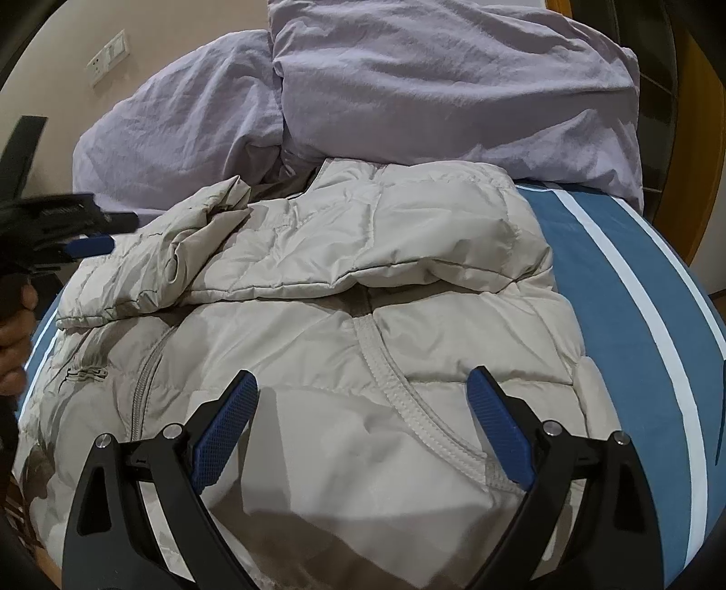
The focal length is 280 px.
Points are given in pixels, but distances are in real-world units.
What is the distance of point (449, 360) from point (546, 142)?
350 millimetres

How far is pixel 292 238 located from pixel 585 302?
0.237m

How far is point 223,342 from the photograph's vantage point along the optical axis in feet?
0.466

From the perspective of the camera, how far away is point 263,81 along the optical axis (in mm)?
321

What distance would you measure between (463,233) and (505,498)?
0.128m

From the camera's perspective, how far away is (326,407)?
10.5 cm

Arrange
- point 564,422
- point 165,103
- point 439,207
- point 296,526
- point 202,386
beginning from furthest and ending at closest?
point 165,103 > point 439,207 > point 202,386 > point 564,422 > point 296,526

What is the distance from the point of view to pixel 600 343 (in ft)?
0.475

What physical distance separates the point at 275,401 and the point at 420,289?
0.098 meters

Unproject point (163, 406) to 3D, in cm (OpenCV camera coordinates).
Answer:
(-11.1, 6.2, 11.8)

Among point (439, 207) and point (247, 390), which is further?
point (439, 207)

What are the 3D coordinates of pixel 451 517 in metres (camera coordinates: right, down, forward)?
(0.031, 0.077, 0.071)

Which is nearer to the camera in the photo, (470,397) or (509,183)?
(470,397)

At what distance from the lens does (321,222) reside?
0.193m

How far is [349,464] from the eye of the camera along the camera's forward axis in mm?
88

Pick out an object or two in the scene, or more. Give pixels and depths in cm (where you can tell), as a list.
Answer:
- jacket (363,282): 14.7 cm
- wall socket (108,57)

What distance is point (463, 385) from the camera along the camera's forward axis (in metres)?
0.111

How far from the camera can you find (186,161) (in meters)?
0.344
